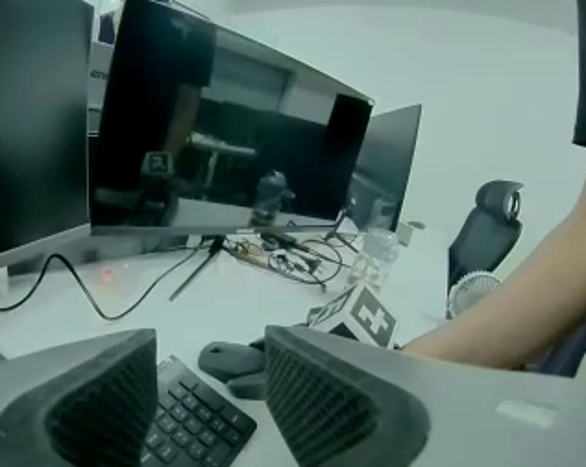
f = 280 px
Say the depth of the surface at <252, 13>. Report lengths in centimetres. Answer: 273.4 cm
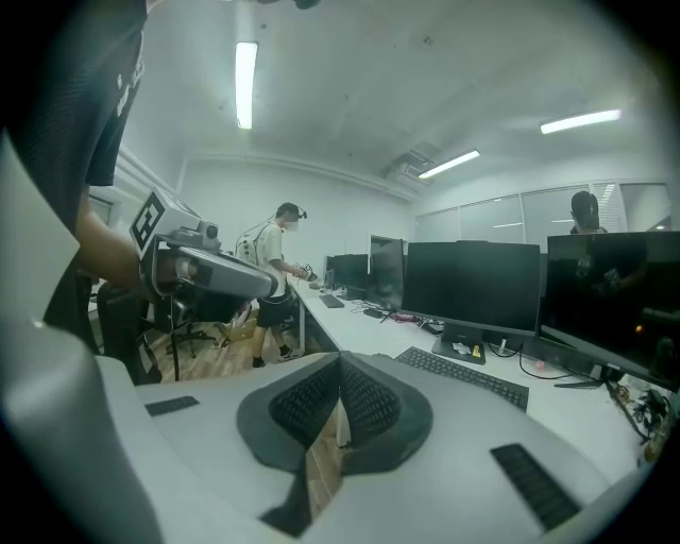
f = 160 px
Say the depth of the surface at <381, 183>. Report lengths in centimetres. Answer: 325.5 cm
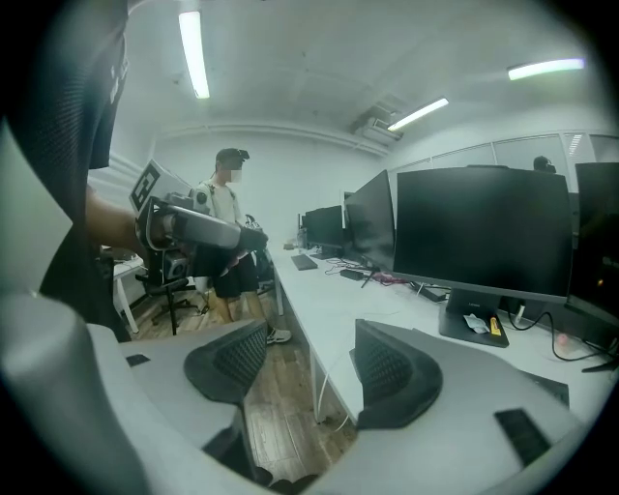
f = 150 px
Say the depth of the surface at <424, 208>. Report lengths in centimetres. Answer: 33.9 cm
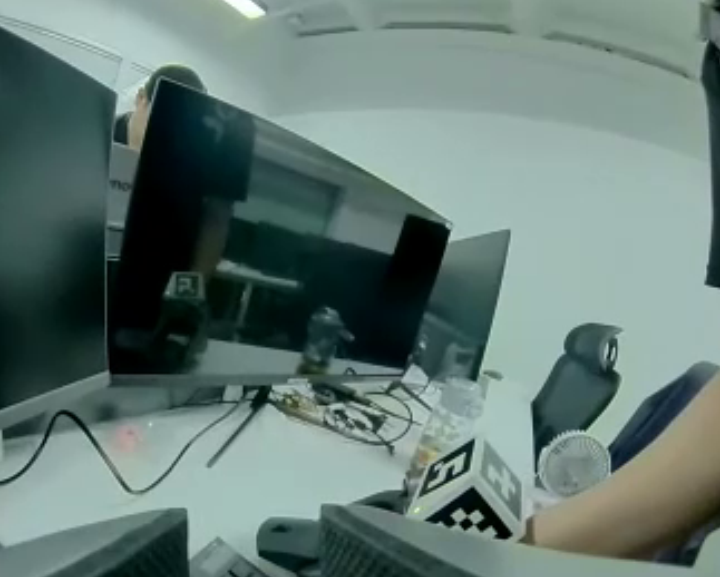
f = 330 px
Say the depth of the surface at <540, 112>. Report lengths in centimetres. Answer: 255.8 cm
